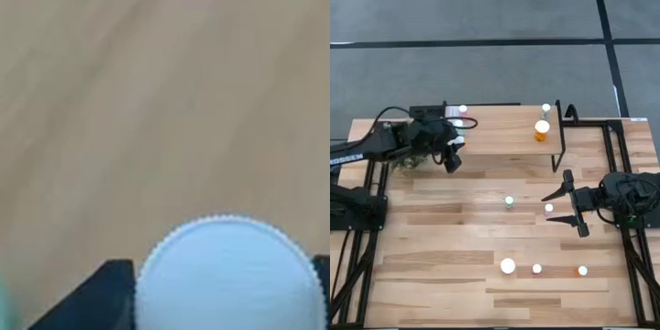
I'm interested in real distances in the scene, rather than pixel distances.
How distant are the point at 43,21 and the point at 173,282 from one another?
165mm

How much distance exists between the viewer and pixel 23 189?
8.24 inches

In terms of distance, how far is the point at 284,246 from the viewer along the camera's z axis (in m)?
0.10

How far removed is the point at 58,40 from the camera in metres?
0.24

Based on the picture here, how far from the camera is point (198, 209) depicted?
0.20 m

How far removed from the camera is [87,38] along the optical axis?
0.772ft

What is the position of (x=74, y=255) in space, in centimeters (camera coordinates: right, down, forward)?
(-2.5, 2.5, 19.6)

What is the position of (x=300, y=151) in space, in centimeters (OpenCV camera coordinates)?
(3.8, -0.4, 20.4)

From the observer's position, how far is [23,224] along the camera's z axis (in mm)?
203

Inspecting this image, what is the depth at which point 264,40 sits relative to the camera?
0.23 metres

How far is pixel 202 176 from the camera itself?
8.01 inches

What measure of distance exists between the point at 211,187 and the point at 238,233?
0.10 metres

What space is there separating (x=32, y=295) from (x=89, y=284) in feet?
0.33

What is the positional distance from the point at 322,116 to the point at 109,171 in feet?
0.21

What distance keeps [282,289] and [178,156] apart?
0.375 ft

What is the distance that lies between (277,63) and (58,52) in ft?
0.23

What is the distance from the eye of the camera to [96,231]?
7.85 inches

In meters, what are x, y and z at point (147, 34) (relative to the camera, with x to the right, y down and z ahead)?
(-0.006, -0.042, 0.232)
